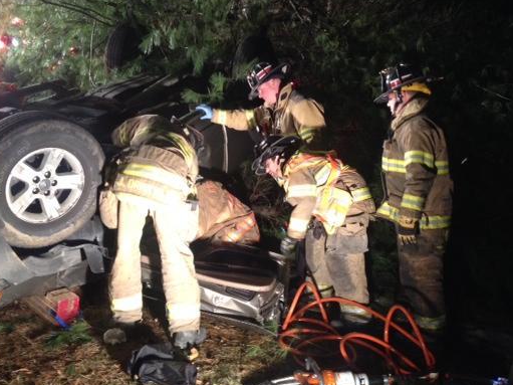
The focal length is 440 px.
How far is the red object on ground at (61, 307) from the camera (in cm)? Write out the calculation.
Opposite edges: (63, 289), (63, 326)
Actual size: about 28.3 cm
Apparent size = 326 - 289 = 37 px
Distance = focal length * actual size / apparent size = 440 * 28.3 / 37 = 336.5 cm
